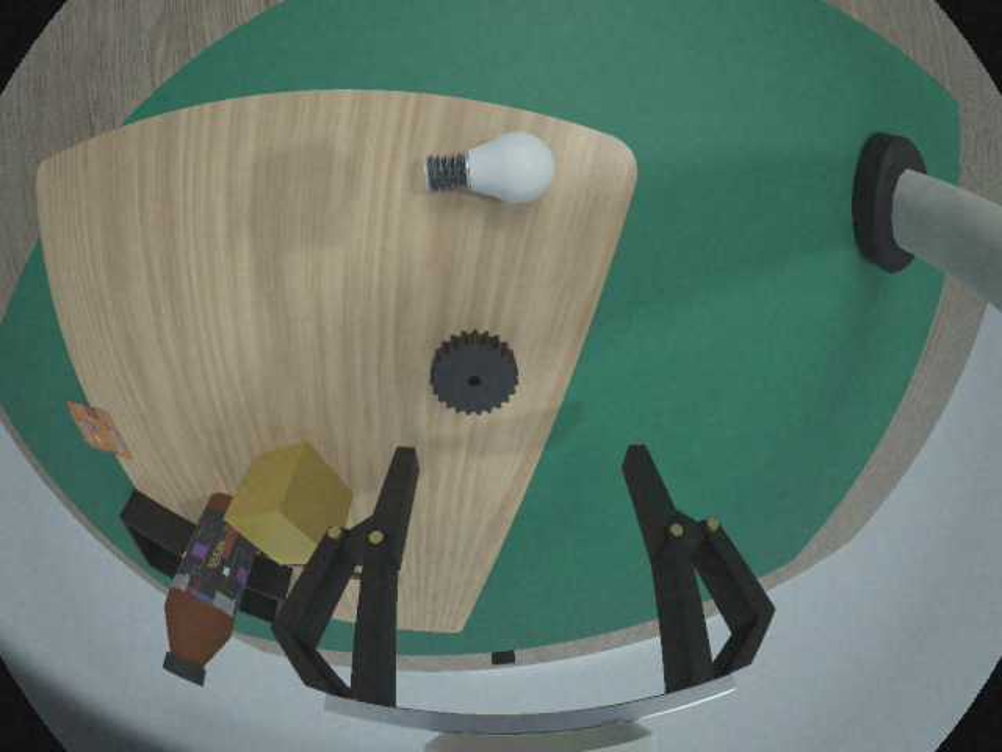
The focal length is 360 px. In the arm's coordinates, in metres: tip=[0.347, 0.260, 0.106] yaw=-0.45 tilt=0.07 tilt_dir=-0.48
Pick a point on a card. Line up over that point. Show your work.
Card: at (105, 428)
Going straight down, the gripper lands at: (514, 407)
Offset right in the picture: about -0.335 m
Offset up in the picture: about -0.020 m
Picture right, in the arm's axes = (cos(yaw), sin(yaw)) = (cos(-0.45), sin(-0.45)) = (0.900, -0.435)
Picture up, in the arm's axes = (-sin(yaw), cos(yaw)) = (0.435, 0.900)
Move = offset right * picture right + offset up * picture up = -0.335 * (0.900, -0.435) + (-0.020) * (0.435, 0.900) = (-0.310, 0.128) m
Target = tip + move = (0.347, 0.260) + (-0.310, 0.128) = (0.037, 0.388) m
Length of the move = sqrt((-0.310)^2 + 0.128^2) = 0.335 m
Lined up before moving (within 0.02 m)? 0.335 >= 0.02, so no
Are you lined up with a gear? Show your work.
Gear: at (473, 362)
Going straight down, the gripper lands at: (514, 407)
Offset right in the picture: about -0.019 m
Offset up in the picture: about 0.033 m
Picture right, in the arm's axes = (cos(yaw), sin(yaw)) = (cos(-0.45), sin(-0.45)) = (0.900, -0.435)
Picture up, in the arm's axes = (-sin(yaw), cos(yaw)) = (0.435, 0.900)
Move = offset right * picture right + offset up * picture up = -0.019 * (0.900, -0.435) + 0.033 * (0.435, 0.900) = (-0.003, 0.038) m
Target = tip + move = (0.347, 0.260) + (-0.003, 0.038) = (0.344, 0.298) m
Length of the move = sqrt((-0.003)^2 + 0.038^2) = 0.038 m
Lined up (within 0.02 m)? 0.038 >= 0.02, so no
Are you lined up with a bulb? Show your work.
Bulb: at (495, 168)
Going straight down, the gripper lands at: (514, 407)
Offset right in the picture: about -0.011 m
Offset up in the picture: about 0.108 m
Picture right, in the arm's axes = (cos(yaw), sin(yaw)) = (cos(-0.45), sin(-0.45)) = (0.900, -0.435)
Picture up, in the arm's axes = (-sin(yaw), cos(yaw)) = (0.435, 0.900)
Move = offset right * picture right + offset up * picture up = -0.011 * (0.900, -0.435) + 0.108 * (0.435, 0.900) = (0.037, 0.102) m
Target = tip + move = (0.347, 0.260) + (0.037, 0.102) = (0.384, 0.362) m
Length of the move = sqrt(0.037^2 + 0.102^2) = 0.109 m
Lined up (within 0.02 m)? 0.109 >= 0.02, so no
